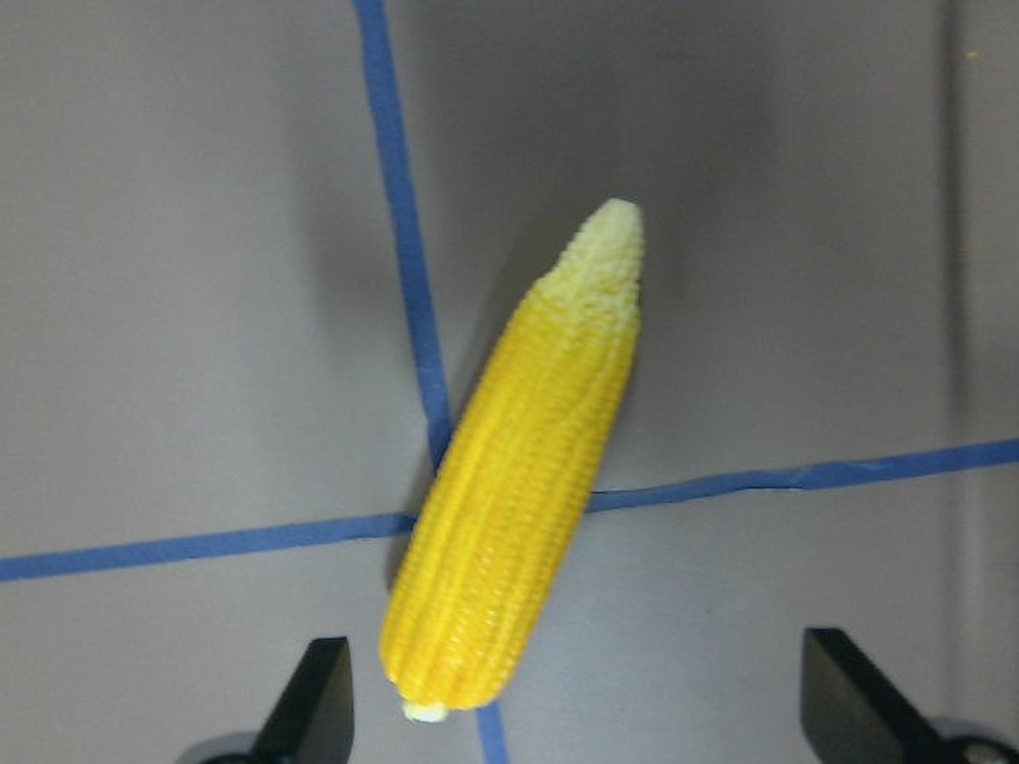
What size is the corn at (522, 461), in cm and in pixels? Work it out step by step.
True size: about 19.4 cm
Opposite edges: (415, 719), (631, 203)
Apparent size = sqrt((631 - 415)^2 + (719 - 203)^2) = 559 px
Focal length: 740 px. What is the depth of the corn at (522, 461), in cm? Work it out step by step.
Depth = focal length * true size / apparent size = 740 * 19.4 / 559 = 25.7 cm
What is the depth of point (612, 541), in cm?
29.5
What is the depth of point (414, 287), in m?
0.264
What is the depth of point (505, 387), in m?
0.237
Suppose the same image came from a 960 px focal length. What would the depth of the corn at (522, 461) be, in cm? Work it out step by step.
Depth = focal length * true size / apparent size = 960 * 19.4 / 559 = 33.3 cm
